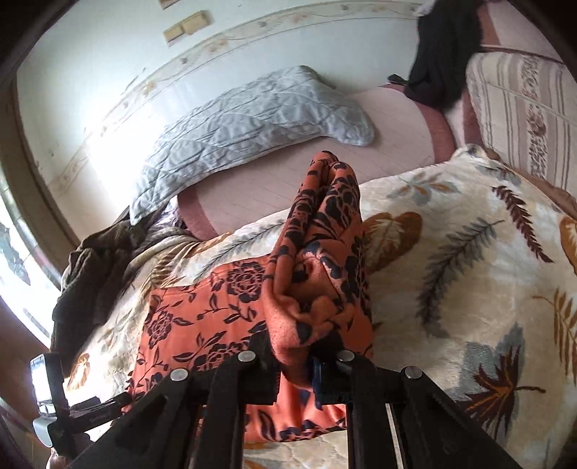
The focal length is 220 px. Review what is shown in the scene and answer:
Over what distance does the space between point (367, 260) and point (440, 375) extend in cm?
18.8

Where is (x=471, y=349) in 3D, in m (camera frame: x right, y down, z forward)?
(0.182, 0.097, 0.155)

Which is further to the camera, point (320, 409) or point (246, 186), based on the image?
point (246, 186)

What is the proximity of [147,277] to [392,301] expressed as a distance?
20.74 inches

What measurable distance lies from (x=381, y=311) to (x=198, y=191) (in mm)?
502

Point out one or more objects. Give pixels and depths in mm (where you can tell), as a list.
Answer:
- striped cushion [523, 108]
- garment [321, 260]
- pink sheet [288, 169]: 490 mm
- grey quilted pillow [248, 122]: 388 mm

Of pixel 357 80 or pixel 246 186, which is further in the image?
pixel 357 80

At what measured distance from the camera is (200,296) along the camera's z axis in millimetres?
328

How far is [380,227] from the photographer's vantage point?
34.4cm

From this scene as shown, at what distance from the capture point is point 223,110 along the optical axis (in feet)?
1.45

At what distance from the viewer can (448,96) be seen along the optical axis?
1.236 feet

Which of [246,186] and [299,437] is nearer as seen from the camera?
[299,437]

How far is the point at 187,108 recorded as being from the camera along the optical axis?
605mm

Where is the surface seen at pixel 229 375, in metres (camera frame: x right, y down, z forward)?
(-0.022, 0.042, 0.067)

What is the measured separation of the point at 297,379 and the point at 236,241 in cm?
41.6

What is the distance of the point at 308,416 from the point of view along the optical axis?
154 millimetres

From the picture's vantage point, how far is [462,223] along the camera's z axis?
273 mm

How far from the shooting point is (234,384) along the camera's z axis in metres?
0.06
